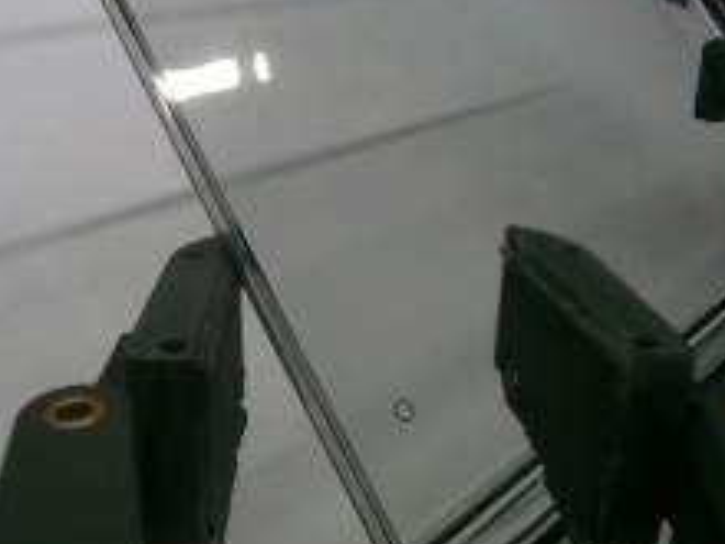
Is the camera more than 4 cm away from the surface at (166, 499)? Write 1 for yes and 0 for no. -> 1
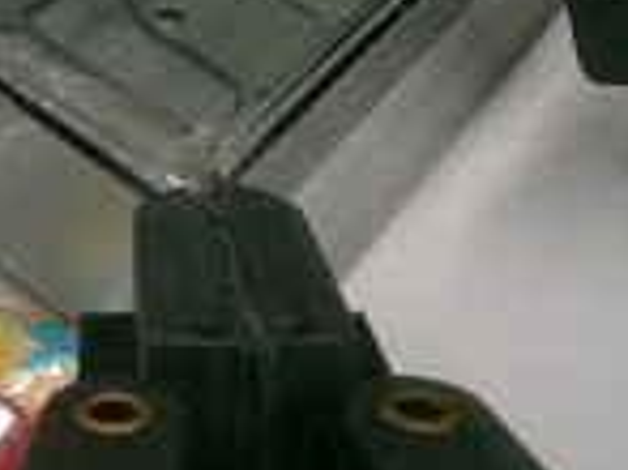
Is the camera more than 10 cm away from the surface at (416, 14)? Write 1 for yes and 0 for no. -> 1
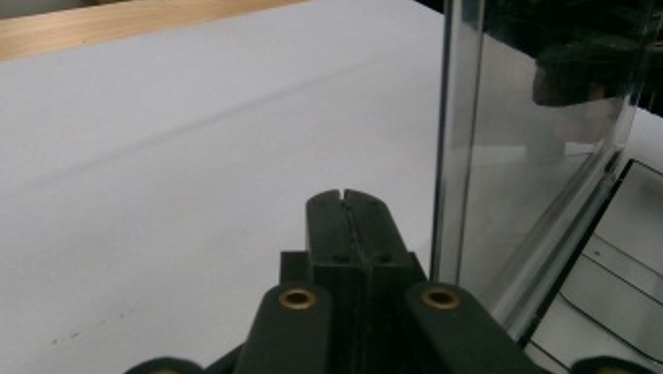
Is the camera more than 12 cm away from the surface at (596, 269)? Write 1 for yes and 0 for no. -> 1
